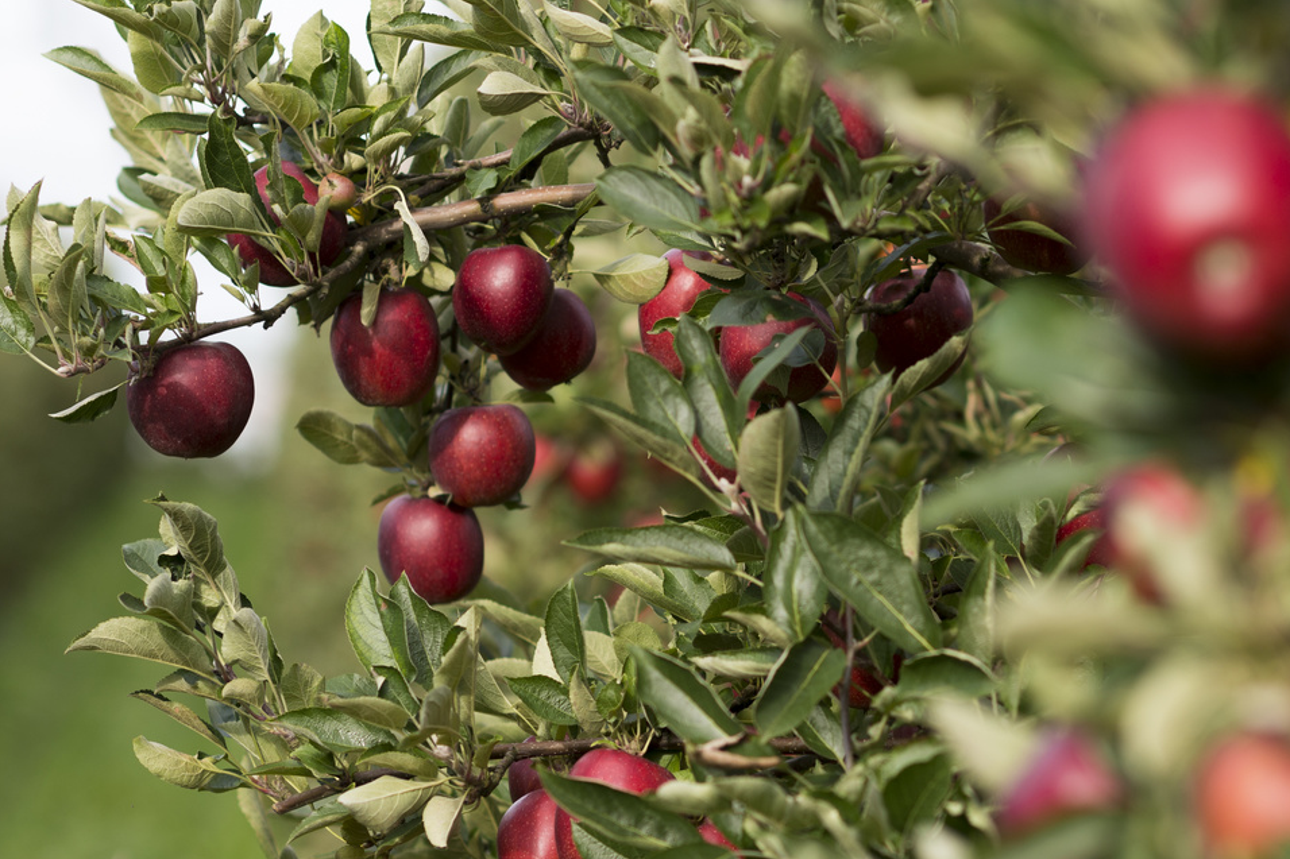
Next: overall length of the leaf at (657, 548).
Around 3 inches
Which is closer to where the photo was taken from, the leaf at (657, 548) or the apple at (1209, 221)?
The apple
